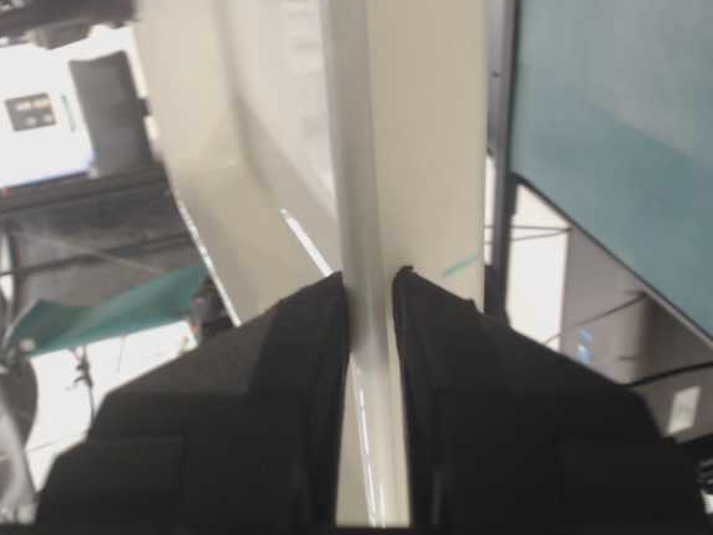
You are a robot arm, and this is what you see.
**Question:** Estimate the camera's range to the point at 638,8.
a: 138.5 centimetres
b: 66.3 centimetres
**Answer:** b

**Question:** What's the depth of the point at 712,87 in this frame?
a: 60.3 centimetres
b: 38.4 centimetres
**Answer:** a

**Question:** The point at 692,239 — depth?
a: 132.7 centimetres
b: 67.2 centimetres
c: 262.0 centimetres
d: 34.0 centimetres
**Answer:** b

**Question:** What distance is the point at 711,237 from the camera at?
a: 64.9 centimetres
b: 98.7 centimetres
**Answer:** a

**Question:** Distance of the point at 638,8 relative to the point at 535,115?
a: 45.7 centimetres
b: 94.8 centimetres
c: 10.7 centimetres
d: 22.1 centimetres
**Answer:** d

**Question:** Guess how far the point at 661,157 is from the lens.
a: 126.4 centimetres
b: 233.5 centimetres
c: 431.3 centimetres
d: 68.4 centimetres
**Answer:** d

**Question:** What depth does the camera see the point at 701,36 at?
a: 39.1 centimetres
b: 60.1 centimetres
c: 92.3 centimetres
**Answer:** b

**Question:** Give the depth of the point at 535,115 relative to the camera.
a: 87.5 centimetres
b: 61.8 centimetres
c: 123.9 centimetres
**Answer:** a

